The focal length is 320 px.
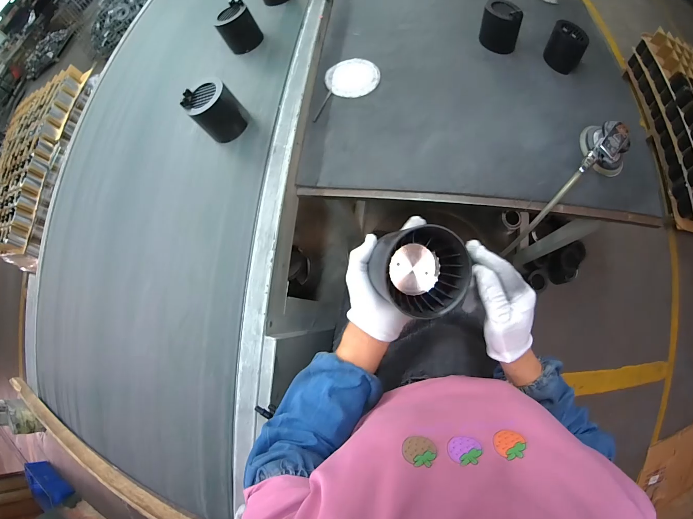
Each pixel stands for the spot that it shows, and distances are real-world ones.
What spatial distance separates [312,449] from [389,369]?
0.155 meters

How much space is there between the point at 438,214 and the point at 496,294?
1.046m

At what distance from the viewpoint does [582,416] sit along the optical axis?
288 millimetres

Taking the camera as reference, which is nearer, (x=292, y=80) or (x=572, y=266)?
(x=292, y=80)

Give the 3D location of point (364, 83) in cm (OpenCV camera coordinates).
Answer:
(3.9, -36.3, 58.5)

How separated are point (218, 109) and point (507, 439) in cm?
61.0

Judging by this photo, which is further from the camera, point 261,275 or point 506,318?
point 261,275

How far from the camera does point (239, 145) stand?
0.567 meters

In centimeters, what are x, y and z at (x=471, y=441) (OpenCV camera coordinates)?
(10.5, 15.3, 22.1)

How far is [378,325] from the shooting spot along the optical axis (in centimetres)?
38.4

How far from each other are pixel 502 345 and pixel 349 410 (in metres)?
0.193

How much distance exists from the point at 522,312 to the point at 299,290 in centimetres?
93.4

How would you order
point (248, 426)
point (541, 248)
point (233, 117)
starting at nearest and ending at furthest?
point (248, 426), point (233, 117), point (541, 248)

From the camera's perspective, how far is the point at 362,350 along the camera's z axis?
38.3 centimetres

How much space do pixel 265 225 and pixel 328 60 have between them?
0.409m

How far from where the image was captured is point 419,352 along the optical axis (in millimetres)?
417

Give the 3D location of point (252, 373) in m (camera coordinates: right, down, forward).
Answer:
(-0.149, 0.185, 0.475)

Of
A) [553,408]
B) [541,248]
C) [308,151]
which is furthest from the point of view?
[541,248]

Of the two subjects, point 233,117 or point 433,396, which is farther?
point 233,117

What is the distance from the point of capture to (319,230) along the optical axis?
127.5cm

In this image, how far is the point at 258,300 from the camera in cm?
49.4

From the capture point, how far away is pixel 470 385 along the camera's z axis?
0.304 meters

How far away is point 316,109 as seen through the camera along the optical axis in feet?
1.939
